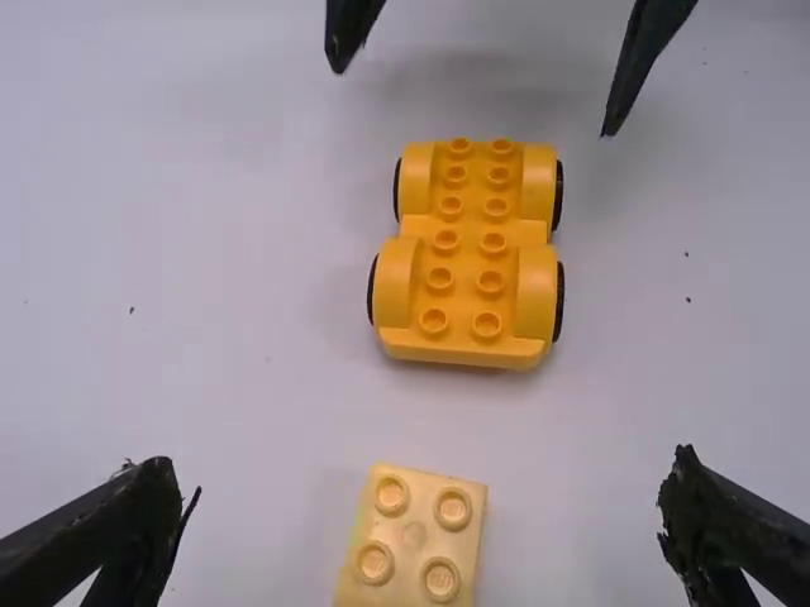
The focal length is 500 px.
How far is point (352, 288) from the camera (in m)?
0.190
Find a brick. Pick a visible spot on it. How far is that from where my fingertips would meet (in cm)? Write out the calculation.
Where the fingertips would meet: at (418, 487), depth ≈ 9.5 cm
Brick: at (414, 540), depth ≈ 12.2 cm
Ahead = object depth - fingertip depth = 12.2 - 9.5 = 2.7 cm
Right of the fingertips ≈ -0.1 cm
Down from the fingertips ≈ 2.3 cm
Distance = √(ahead² + right² + down²) = √(2.7² + (-0.1)² + 2.3²) = 3.5 cm
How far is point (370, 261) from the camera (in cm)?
19.7
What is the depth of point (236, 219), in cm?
21.6
